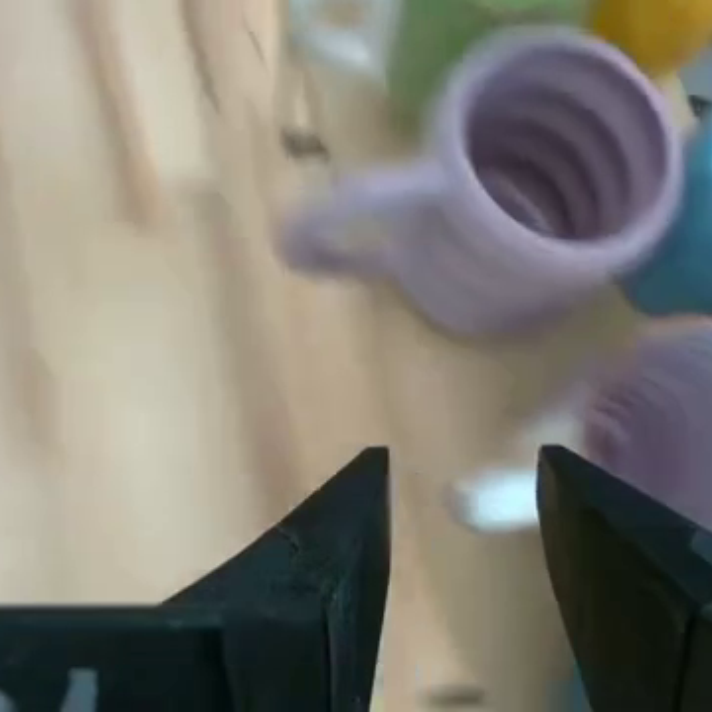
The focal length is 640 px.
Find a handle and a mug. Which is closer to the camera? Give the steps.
Handle: at (386, 194), depth ≈ 20.0 cm
Mug: at (570, 190), depth ≈ 24.0 cm
Compare the depths: 20.0 < 24.0
Closer to the camera: handle
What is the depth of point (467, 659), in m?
0.267
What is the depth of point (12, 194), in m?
0.282
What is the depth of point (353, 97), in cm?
30.0
